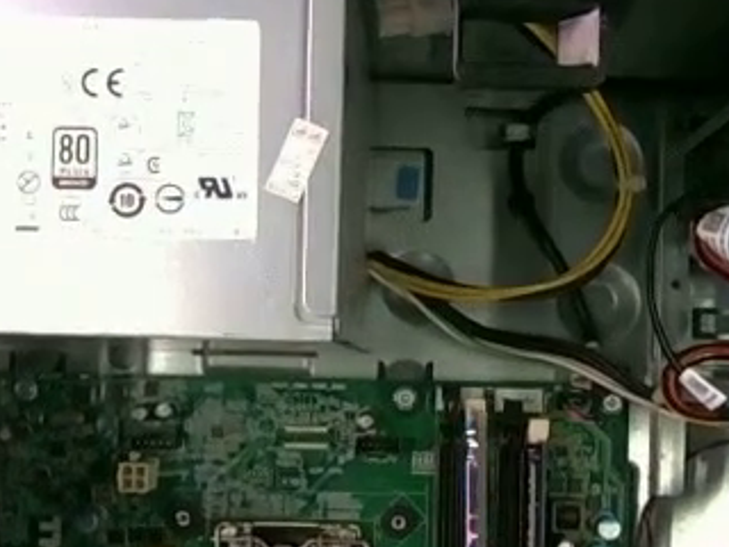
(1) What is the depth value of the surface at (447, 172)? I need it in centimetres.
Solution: 33.1 centimetres.
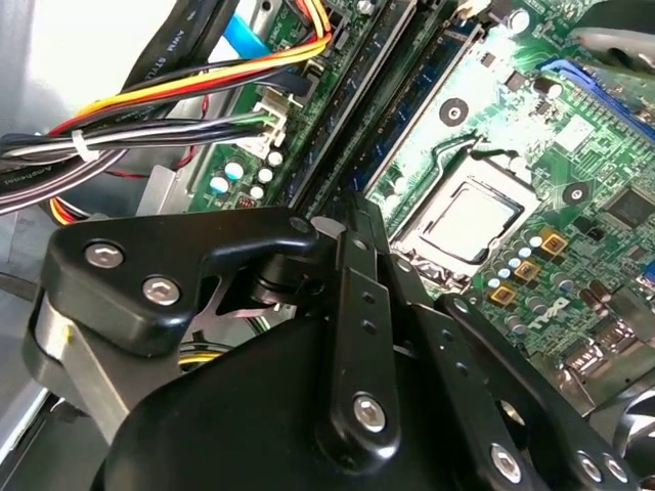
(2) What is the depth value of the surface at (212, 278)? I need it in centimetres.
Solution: 9.9 centimetres.
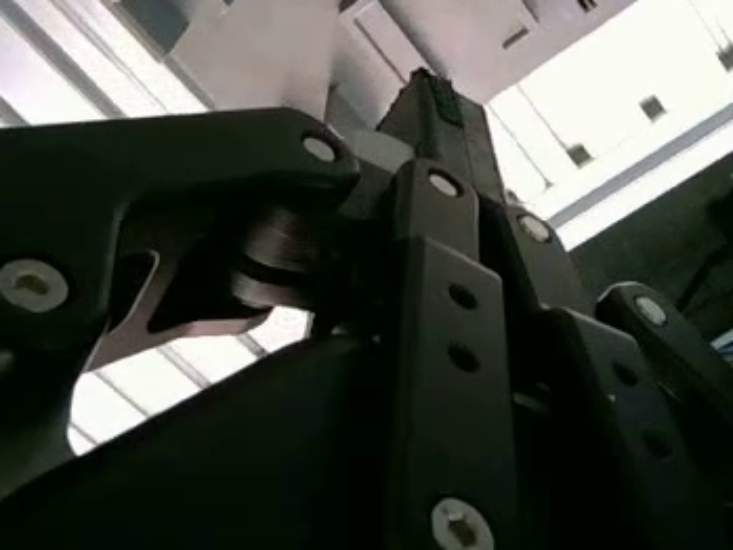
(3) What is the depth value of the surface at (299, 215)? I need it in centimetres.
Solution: 11.1 centimetres.
